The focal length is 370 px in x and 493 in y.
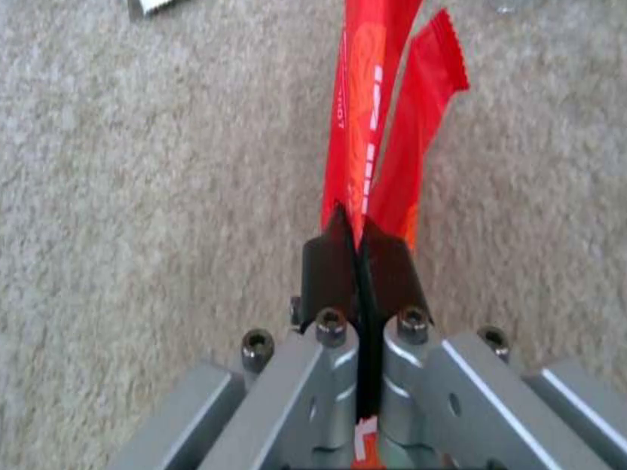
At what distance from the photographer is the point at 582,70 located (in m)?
0.175

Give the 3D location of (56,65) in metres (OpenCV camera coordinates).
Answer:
(-0.171, -0.085, 0.241)

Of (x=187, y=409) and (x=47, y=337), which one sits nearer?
(x=187, y=409)

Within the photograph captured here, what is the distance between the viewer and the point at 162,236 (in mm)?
194

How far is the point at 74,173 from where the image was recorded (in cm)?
21.5

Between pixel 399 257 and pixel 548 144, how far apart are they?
0.107m

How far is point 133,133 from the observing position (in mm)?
215

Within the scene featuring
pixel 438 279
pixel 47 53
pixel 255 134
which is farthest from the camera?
pixel 47 53

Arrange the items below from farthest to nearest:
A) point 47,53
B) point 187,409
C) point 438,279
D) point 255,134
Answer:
point 47,53 → point 255,134 → point 438,279 → point 187,409

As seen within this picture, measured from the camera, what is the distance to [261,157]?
195mm

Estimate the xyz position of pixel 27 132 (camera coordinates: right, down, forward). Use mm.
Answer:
(-182, -49, 230)

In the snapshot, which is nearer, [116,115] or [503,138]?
[503,138]

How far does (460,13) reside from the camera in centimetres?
19.5

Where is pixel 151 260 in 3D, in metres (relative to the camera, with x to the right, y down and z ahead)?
(-0.085, 0.010, 0.192)

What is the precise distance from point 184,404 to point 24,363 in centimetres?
17.5

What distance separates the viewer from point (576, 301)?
0.151m

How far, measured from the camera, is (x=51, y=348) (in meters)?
0.190

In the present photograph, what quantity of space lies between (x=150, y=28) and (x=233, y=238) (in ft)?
0.424

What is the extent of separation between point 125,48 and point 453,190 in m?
0.211

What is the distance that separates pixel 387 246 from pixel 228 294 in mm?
93

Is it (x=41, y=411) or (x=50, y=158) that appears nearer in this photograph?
(x=41, y=411)

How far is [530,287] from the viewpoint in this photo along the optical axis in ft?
0.510

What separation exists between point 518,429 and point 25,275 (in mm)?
243
